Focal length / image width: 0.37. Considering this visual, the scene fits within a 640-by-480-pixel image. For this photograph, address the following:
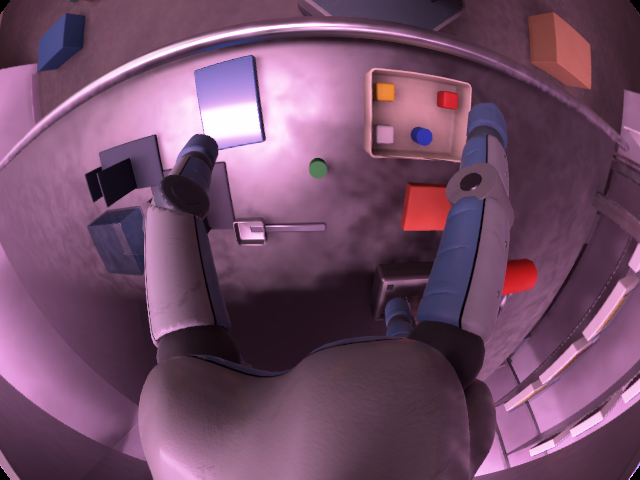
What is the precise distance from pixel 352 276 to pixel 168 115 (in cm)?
44.2

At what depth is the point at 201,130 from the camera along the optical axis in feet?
0.996

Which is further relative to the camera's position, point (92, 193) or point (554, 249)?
point (554, 249)

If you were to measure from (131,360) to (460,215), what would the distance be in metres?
1.283

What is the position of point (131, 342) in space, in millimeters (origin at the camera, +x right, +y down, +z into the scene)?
(-732, 398, 650)

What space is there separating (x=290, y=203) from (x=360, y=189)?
0.114 m

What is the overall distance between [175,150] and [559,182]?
0.798 meters

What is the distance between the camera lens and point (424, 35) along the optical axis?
0.189m

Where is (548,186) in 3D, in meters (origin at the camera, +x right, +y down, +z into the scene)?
(0.516, -0.121, 0.345)

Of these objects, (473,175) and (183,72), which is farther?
(183,72)

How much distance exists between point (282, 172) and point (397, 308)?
0.261 meters

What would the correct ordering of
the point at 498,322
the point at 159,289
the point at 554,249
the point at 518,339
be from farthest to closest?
the point at 518,339 > the point at 498,322 > the point at 554,249 > the point at 159,289

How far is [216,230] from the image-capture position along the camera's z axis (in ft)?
1.306

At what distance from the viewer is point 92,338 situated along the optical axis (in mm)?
696

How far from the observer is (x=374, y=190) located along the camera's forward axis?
364 millimetres

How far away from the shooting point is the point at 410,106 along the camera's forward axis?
0.947ft

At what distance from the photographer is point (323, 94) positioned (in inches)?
11.23

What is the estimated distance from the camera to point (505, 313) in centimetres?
57.1

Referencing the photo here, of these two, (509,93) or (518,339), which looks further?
(518,339)

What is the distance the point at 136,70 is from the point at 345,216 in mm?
404

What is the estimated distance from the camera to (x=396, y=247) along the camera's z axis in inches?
16.66

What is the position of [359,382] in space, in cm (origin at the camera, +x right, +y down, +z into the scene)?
(0.5, 1.9, 2.8)

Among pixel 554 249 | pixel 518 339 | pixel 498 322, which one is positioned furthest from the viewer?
pixel 518 339
